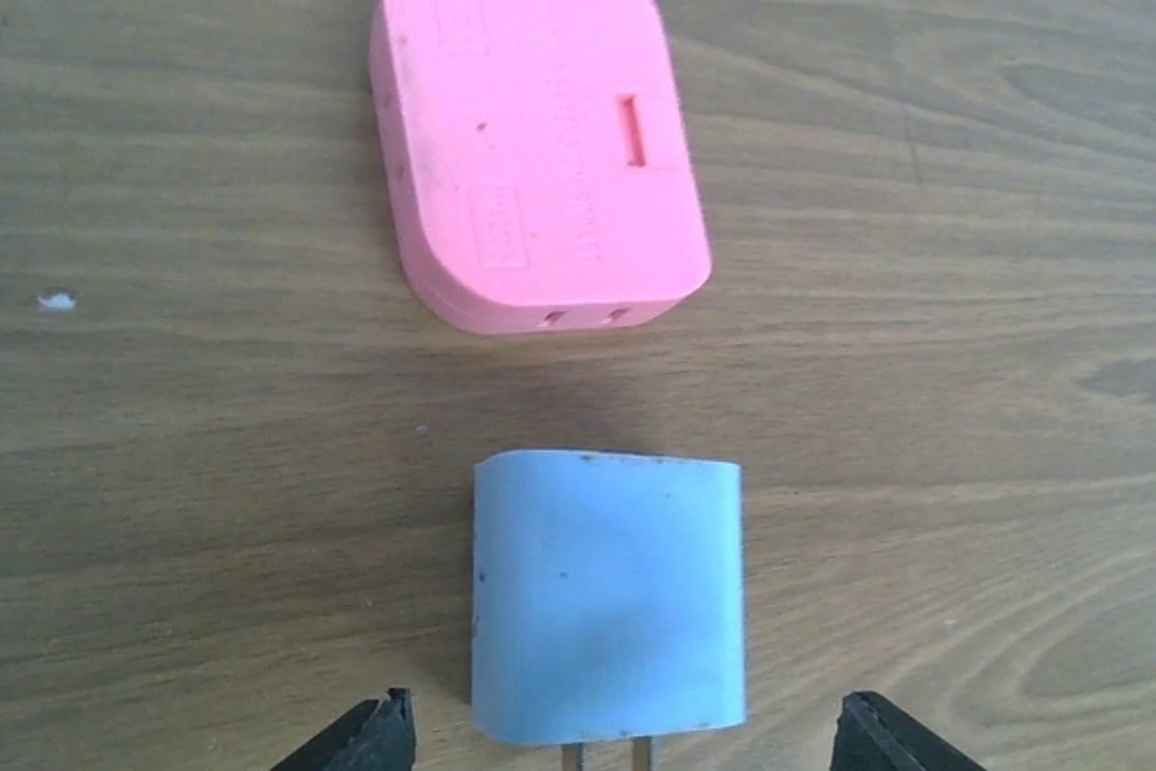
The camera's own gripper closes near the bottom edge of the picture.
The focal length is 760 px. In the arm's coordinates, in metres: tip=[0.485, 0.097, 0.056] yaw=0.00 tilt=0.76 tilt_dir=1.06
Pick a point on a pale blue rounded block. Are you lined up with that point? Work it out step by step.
Pale blue rounded block: pixel (607, 555)
Where the gripper would land if lowered straight down: (585, 731)
Offset right in the image ≈ 0.003 m
Offset up in the image ≈ 0.025 m
Image right, in the arm's axes = (cos(yaw), sin(yaw)) = (cos(0.00), sin(0.00)) = (1.000, 0.000)
Image up, in the arm's axes = (-sin(yaw), cos(yaw)) = (0.000, 1.000)
Move = offset right × image right + offset up × image up = 0.003 × (1.000, 0.000) + 0.025 × (0.000, 1.000) = (0.003, 0.025) m
Target = tip + move = (0.485, 0.097) + (0.003, 0.025) = (0.488, 0.122) m
Length of the move = √(0.003² + 0.025²) = 0.025 m
Lined up (within 0.02 m)? 0.025 ≥ 0.02, so no
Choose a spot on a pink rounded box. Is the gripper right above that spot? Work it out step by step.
Pink rounded box: pixel (544, 184)
Where the gripper would land if lowered straight down: (585, 731)
Offset right in the image ≈ -0.005 m
Offset up in the image ≈ 0.088 m
Image right, in the arm's axes = (cos(yaw), sin(yaw)) = (cos(0.00), sin(0.00)) = (1.000, 0.000)
Image up, in the arm's axes = (-sin(yaw), cos(yaw)) = (0.000, 1.000)
Move = offset right × image right + offset up × image up = -0.005 × (1.000, 0.000) + 0.088 × (0.000, 1.000) = (-0.005, 0.088) m
Target = tip + move = (0.485, 0.097) + (-0.005, 0.088) = (0.480, 0.185) m
Length of the move = √((-0.005)² + 0.088²) = 0.088 m
Lined up (within 0.02 m)? 0.088 ≥ 0.02, so no
